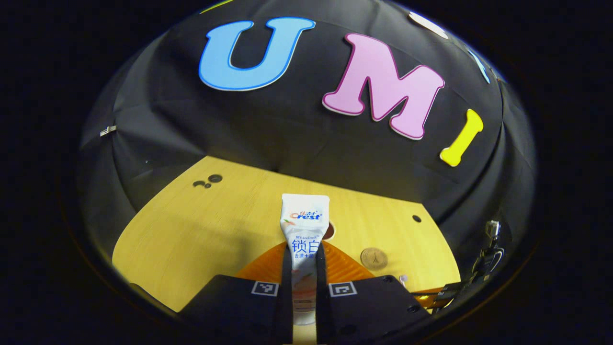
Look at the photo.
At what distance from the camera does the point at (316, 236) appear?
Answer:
12.7 centimetres.
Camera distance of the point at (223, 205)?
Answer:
38.0 centimetres.
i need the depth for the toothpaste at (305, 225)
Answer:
13.3 centimetres.
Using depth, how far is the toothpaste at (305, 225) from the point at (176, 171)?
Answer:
68.2 centimetres.
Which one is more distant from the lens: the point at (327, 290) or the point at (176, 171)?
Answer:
The point at (176, 171).
